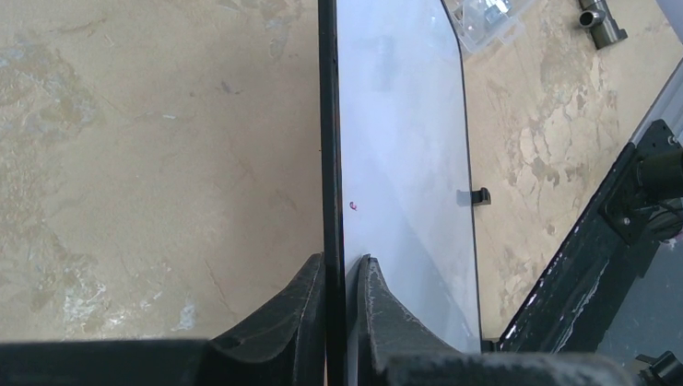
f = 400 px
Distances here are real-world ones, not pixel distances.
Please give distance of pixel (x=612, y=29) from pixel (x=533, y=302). Around 38.3 cm
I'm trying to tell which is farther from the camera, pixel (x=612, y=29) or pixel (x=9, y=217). Pixel (x=612, y=29)
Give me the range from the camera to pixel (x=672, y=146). Around 54.4 cm
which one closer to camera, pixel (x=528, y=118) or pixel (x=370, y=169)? Pixel (x=370, y=169)
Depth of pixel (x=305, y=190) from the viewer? Around 35.9 cm
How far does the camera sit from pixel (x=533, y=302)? Around 42.7 cm
